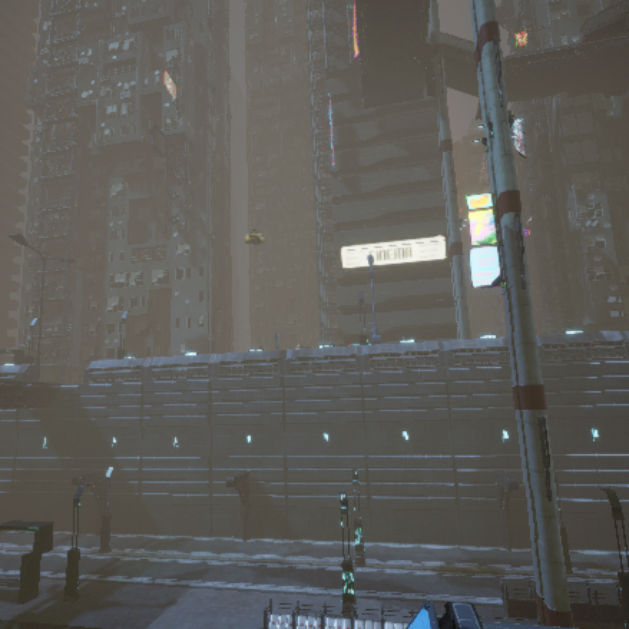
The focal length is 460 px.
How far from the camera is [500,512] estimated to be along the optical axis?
31034 millimetres

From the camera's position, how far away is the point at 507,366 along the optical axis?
1315 inches

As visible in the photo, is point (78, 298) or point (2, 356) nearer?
point (78, 298)

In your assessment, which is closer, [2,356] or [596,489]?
[596,489]

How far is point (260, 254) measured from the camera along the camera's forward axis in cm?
7973

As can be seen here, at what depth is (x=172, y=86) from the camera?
55540mm

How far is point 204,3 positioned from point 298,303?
4347 cm

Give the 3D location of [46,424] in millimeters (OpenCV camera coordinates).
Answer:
(-23146, 9556, 37549)

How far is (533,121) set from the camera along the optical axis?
51246mm

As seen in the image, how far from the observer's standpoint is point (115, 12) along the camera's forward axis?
62.6m

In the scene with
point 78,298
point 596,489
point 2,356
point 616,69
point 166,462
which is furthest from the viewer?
point 2,356

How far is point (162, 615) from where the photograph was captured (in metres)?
20.8

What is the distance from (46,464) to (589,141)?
57.7 meters

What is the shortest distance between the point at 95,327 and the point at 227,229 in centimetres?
2132

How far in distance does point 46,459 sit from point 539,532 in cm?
3662

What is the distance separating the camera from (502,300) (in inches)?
2630

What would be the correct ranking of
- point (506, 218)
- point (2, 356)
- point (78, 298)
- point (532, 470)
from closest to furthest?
point (532, 470) < point (506, 218) < point (78, 298) < point (2, 356)

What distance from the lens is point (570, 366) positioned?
32416mm

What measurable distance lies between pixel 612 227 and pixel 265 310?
4886cm

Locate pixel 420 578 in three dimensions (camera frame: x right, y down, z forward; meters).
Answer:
(5.79, 14.69, 25.52)

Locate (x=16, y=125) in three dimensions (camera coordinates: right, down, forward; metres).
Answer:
(-49.65, -31.28, 73.56)

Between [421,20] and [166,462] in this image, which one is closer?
[166,462]

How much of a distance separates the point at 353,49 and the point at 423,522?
45.9m
